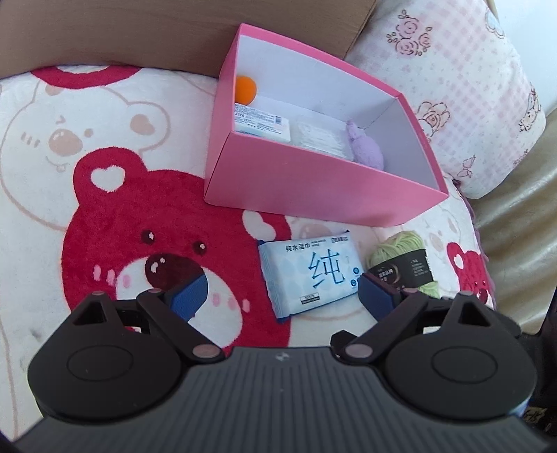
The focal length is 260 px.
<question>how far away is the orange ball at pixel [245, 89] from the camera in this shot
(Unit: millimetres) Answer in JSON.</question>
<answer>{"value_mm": 319}</answer>
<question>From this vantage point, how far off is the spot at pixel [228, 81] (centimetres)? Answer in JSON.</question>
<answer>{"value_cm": 22.5}</answer>
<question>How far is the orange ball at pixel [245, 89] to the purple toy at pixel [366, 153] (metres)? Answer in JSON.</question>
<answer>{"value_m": 0.189}</answer>
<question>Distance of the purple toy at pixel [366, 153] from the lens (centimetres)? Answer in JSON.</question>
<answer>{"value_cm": 35.0}</answer>
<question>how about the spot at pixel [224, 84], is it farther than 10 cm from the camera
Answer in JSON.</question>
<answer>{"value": true}</answer>
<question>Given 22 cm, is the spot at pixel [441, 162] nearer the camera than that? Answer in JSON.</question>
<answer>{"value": false}</answer>
